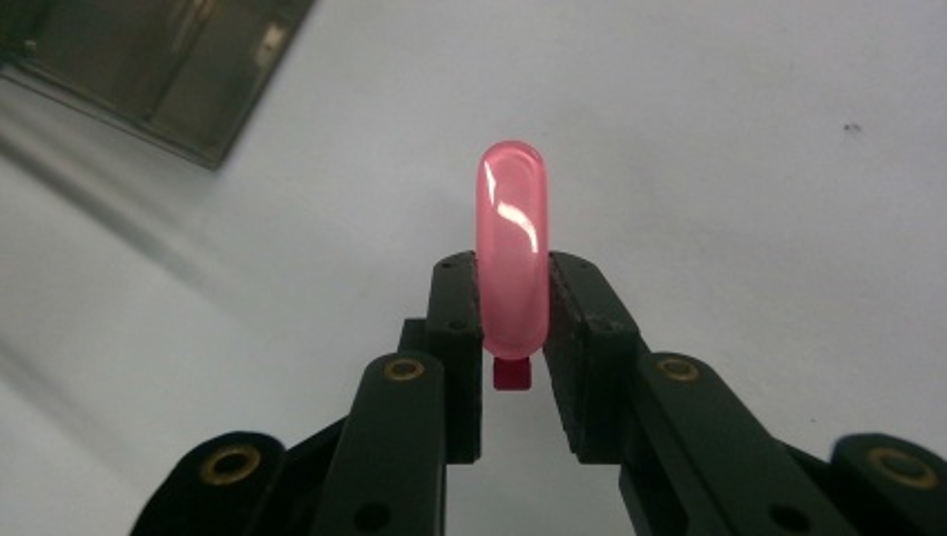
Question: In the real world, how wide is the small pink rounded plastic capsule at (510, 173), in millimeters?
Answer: approx. 12mm

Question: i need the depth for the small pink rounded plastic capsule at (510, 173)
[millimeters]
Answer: approx. 87mm

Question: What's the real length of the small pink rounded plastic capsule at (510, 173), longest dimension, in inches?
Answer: approx. 1.8in

